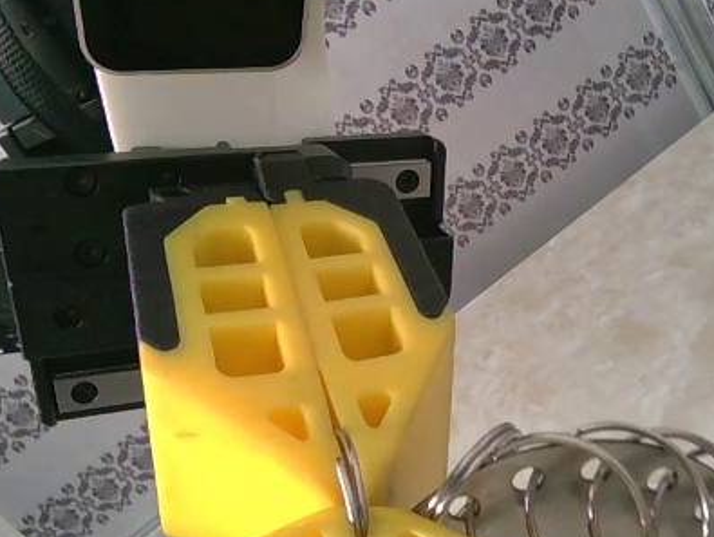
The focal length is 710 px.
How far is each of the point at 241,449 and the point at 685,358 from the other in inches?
19.53

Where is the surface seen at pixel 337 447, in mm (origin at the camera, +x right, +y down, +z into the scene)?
(-3, 24, 96)

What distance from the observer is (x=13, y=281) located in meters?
0.145

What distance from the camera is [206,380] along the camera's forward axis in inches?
3.99

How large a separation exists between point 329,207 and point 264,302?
0.026 metres

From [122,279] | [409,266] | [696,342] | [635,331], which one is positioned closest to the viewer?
[409,266]

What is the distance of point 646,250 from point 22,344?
605 millimetres

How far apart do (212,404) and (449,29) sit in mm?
711

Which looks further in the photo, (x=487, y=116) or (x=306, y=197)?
(x=487, y=116)

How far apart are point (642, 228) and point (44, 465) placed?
2.273ft

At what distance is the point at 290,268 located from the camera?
0.121 meters

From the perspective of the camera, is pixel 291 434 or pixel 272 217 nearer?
pixel 291 434

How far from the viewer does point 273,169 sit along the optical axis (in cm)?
14.5

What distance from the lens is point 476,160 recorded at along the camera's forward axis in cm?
79.4

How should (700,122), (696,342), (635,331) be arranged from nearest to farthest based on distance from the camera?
(696,342) < (635,331) < (700,122)

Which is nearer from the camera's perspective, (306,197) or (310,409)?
(310,409)

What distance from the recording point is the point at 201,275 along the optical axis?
0.117 m

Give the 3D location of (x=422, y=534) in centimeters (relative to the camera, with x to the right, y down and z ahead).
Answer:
(0.7, 3.1, 8.2)

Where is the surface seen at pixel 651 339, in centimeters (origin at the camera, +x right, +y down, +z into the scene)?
(23.2, 5.6, 55.7)

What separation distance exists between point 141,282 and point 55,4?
0.118 meters

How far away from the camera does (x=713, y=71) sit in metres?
0.787

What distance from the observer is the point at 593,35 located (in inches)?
30.58

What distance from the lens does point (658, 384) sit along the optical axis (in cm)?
51.6
